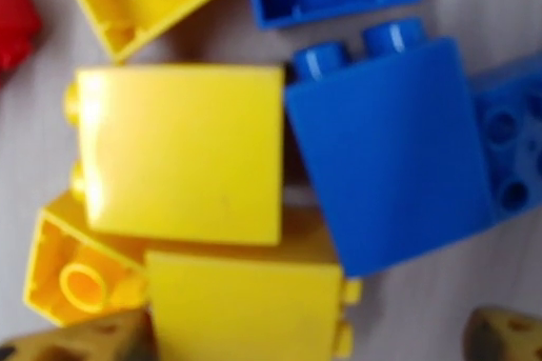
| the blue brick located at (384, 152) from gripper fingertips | 0.046 m |
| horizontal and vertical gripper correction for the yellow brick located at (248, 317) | Left 0.016 m, up 0.011 m |
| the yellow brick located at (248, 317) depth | 0.082 m |
